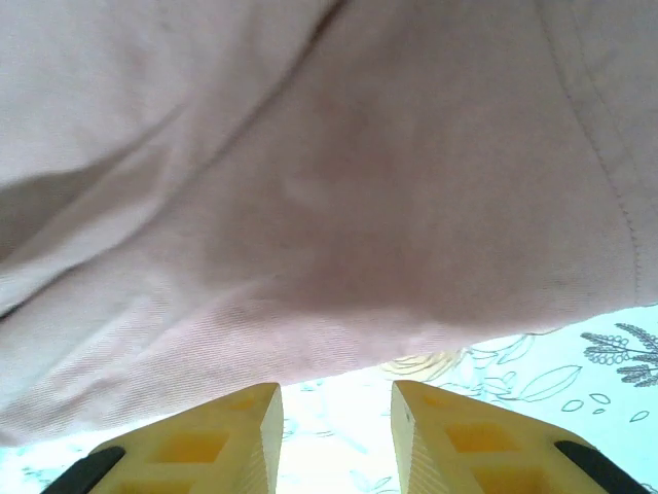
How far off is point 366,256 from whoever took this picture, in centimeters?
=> Its depth is about 12.0cm.
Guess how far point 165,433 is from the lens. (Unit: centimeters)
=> The camera is 6.8cm from point 165,433.
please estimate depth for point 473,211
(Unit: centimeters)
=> Around 11.6cm.
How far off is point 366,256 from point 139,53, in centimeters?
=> Around 8.7cm, point to point.
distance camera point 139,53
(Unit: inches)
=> Looks like 4.4in.
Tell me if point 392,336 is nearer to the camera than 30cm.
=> yes
